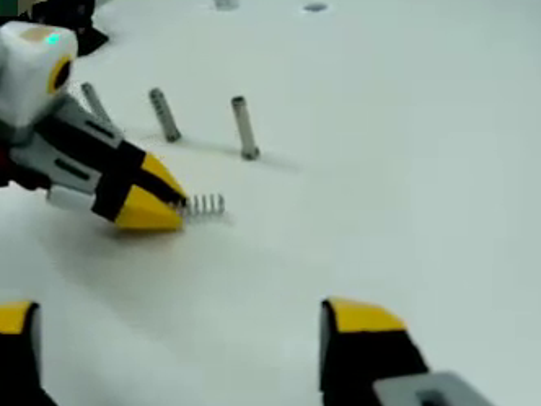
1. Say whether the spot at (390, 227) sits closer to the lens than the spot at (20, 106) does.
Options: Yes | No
No
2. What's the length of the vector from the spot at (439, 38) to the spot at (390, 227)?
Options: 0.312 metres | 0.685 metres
0.312 metres
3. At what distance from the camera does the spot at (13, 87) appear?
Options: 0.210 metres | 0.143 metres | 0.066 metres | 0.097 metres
0.143 metres
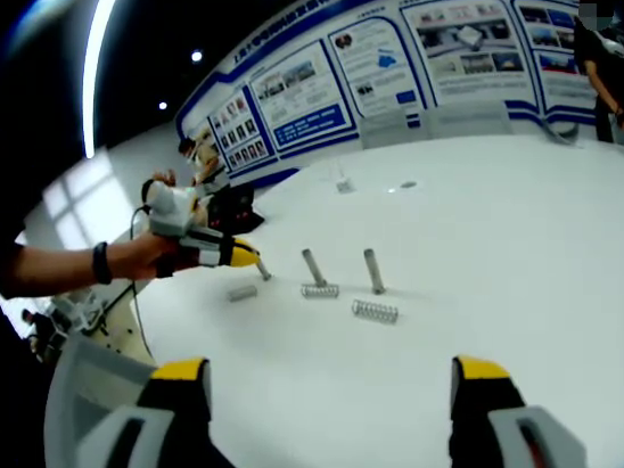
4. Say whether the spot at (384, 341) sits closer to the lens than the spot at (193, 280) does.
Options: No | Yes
Yes
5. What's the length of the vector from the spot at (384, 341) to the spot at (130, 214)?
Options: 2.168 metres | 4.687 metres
4.687 metres
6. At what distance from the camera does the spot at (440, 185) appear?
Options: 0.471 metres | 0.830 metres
0.471 metres
